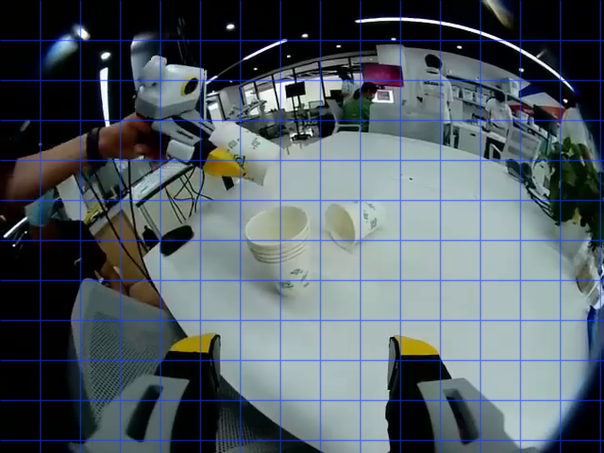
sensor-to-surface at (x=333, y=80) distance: 133 inches.
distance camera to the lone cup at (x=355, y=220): 11 inches.
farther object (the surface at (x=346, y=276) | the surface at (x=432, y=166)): The surface at (x=432, y=166).
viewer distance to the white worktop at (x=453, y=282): 9 inches.
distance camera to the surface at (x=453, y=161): 23 inches.
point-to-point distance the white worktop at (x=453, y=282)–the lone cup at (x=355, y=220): 7 inches.
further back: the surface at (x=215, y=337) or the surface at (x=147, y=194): The surface at (x=147, y=194).
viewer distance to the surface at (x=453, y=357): 6 inches.
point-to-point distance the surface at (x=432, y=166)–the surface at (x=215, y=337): 29 inches.
